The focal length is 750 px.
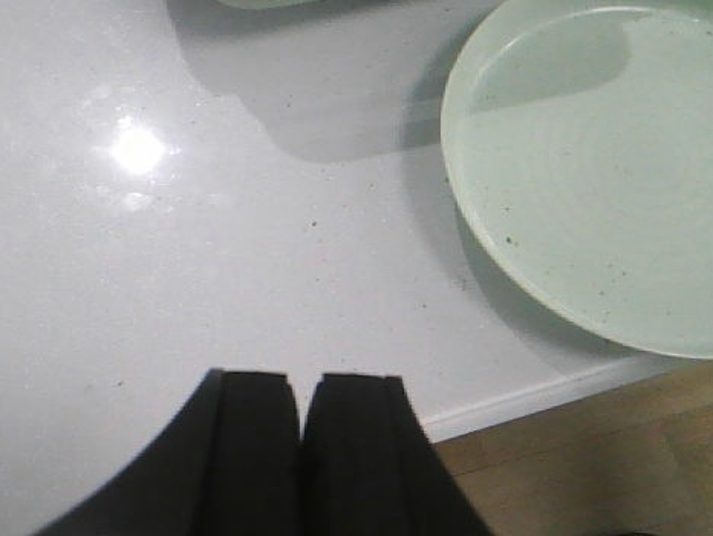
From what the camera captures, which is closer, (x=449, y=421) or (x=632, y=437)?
(x=449, y=421)

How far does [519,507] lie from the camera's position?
102.9 centimetres

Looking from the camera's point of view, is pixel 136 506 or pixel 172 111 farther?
pixel 172 111

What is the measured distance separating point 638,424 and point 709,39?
816mm

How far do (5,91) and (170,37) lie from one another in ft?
0.26

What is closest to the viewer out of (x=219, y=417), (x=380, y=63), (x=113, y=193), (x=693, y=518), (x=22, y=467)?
(x=219, y=417)

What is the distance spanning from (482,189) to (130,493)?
0.867ft

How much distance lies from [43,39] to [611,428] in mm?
938

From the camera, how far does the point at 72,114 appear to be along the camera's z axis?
335 mm

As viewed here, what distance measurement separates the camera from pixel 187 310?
1.002ft

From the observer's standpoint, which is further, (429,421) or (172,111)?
(172,111)

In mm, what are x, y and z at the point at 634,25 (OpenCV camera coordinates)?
(128, -113, 359)

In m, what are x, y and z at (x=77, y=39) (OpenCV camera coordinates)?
(-0.133, -0.109, 0.349)

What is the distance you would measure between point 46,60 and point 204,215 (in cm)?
11.2

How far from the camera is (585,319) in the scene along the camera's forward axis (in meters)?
0.31

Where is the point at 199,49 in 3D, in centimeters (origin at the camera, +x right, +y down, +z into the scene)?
(-7.4, -10.3, 35.0)

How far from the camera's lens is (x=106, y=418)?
288 millimetres

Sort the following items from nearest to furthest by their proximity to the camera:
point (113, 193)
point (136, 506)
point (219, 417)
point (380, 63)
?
point (136, 506) < point (219, 417) < point (113, 193) < point (380, 63)

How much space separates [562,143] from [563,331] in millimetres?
84

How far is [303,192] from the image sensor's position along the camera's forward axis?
327 millimetres

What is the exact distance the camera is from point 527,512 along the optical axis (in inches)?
40.44

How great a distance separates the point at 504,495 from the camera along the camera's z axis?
40.70 inches

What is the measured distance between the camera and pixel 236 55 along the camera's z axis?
35.0 centimetres
